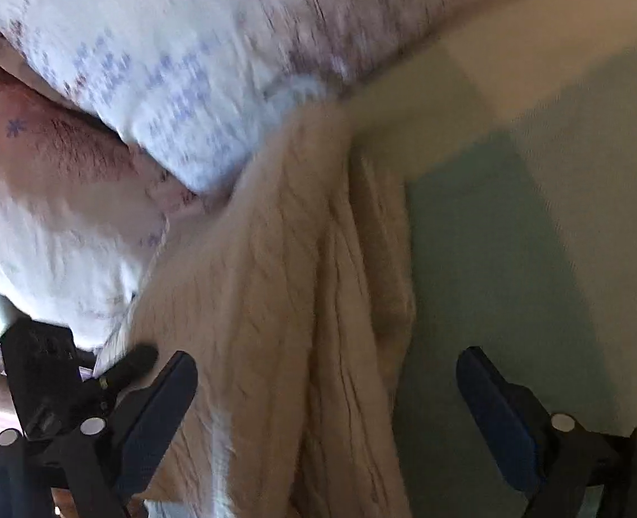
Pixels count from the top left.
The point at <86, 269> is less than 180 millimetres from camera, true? no
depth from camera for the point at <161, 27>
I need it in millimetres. 144
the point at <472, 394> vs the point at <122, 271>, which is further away point at <122, 271>
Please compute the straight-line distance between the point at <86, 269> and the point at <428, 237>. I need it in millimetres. 406
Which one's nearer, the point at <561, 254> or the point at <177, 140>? point at <561, 254>
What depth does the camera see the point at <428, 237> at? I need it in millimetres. 151
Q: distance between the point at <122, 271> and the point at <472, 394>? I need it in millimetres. 414
